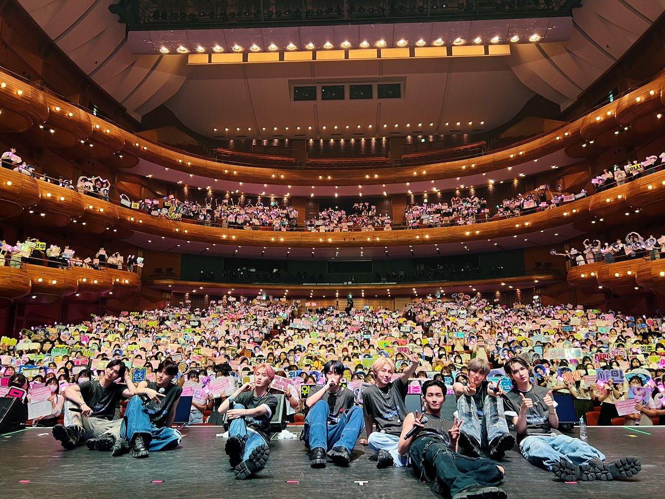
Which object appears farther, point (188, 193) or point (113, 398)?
point (188, 193)

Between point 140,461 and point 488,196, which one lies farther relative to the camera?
point 488,196

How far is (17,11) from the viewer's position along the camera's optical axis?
1950 centimetres

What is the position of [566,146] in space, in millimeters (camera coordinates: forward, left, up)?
(24969, -12991, 5704)

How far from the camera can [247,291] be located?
3109cm

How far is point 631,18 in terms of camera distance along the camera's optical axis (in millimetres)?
20484

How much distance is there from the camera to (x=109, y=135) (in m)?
22.8

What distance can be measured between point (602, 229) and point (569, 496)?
84.8 ft

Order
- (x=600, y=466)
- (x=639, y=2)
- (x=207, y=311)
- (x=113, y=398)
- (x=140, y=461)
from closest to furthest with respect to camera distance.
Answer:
(x=600, y=466)
(x=140, y=461)
(x=113, y=398)
(x=639, y=2)
(x=207, y=311)

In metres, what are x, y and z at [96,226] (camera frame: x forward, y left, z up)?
(23.58, 12.35, 1.20)

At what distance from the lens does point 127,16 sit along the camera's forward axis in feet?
74.1

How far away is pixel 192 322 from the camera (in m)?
19.3

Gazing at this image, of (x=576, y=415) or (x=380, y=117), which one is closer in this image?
(x=576, y=415)

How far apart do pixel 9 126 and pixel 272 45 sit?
12860 mm

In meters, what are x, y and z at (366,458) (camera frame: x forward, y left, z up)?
(4.99, -0.38, -2.31)

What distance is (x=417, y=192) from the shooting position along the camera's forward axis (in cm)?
3403

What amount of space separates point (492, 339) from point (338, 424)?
1108 cm

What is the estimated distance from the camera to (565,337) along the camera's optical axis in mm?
14508

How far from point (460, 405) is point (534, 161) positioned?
87.4 ft

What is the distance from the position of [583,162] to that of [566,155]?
4.86 feet

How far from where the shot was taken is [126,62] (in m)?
25.6

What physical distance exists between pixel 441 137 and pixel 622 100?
55.8 feet

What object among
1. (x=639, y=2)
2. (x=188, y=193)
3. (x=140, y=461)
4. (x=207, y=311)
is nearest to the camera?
(x=140, y=461)
